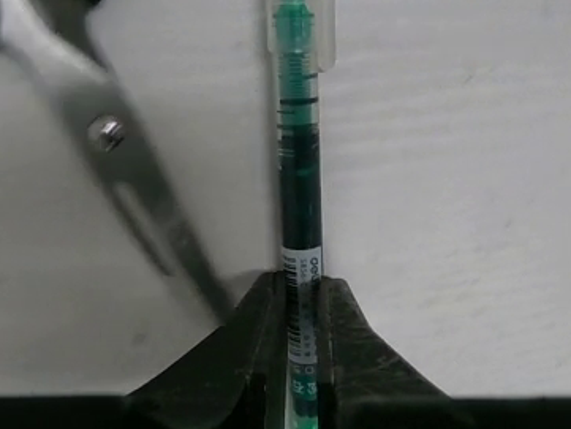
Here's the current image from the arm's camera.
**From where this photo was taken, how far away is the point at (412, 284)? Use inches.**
6.2 in

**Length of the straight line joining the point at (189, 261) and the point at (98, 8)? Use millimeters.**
58 mm

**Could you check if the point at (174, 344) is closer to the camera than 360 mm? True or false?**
true

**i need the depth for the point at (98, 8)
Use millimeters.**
128 mm

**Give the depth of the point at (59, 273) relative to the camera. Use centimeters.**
14.3 cm

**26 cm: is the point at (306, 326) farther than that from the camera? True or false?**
false

